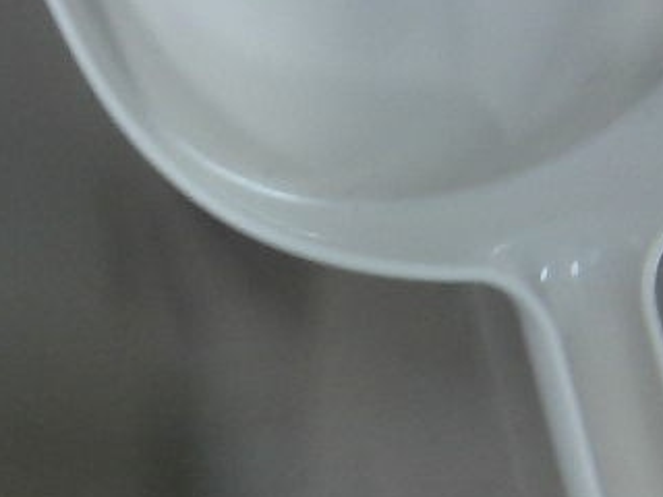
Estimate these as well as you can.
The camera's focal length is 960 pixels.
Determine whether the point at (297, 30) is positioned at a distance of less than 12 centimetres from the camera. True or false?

False.

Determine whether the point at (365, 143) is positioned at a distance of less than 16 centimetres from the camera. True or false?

False.

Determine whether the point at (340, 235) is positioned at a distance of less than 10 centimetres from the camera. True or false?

False.

